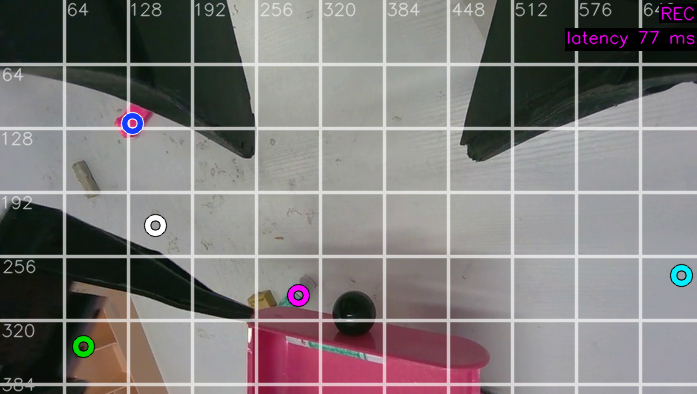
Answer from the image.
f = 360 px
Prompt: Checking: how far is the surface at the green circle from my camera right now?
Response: 19.6 cm

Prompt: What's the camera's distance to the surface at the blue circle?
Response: 44.2 cm

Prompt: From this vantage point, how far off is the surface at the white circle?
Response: 50.1 cm

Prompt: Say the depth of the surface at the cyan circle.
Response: 25.0 cm

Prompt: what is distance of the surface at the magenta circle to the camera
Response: 39.2 cm

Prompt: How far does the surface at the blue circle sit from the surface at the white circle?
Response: 14.6 cm

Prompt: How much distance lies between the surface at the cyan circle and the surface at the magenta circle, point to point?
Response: 33.0 cm

